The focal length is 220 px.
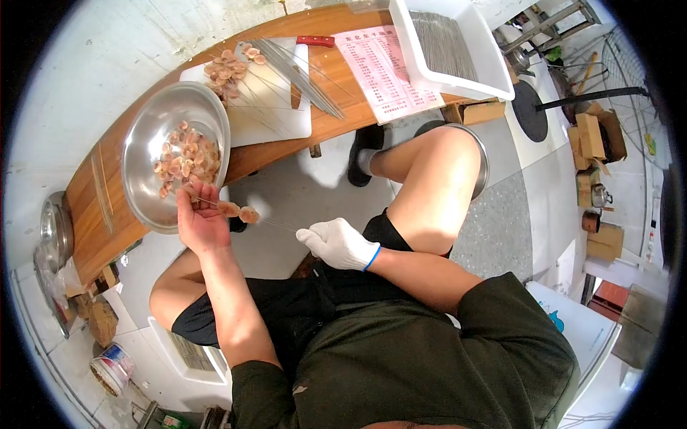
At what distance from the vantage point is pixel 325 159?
0.77 meters

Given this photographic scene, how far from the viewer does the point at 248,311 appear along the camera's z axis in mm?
302

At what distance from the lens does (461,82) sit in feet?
1.22

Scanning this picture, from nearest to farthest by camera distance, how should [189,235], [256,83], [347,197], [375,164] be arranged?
1. [189,235]
2. [256,83]
3. [375,164]
4. [347,197]

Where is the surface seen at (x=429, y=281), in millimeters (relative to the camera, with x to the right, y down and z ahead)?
(140, 102, 332)

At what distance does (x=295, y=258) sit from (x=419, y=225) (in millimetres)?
497

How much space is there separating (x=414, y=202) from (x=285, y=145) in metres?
0.30

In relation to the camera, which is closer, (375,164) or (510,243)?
(375,164)

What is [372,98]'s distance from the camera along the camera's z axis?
472 mm

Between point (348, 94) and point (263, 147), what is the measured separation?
0.23 meters

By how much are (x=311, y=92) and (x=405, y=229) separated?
1.214ft

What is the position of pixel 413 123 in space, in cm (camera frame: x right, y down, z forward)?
(27.7, -38.1, 78.7)

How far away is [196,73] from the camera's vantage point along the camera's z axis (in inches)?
14.97

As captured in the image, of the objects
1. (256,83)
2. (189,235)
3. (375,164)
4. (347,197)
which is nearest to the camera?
(189,235)

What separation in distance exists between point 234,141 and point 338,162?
1.362 feet

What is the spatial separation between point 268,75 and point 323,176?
0.42 metres

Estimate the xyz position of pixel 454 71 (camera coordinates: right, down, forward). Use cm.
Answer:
(32.3, -43.3, 47.5)

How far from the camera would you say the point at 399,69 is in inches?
18.37

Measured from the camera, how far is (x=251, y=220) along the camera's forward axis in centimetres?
32.9

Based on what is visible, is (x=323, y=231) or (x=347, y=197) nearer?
(x=323, y=231)

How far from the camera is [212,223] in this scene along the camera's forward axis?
0.29 m

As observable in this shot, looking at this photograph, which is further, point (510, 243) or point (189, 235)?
point (510, 243)

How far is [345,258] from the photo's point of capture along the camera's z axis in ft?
1.19
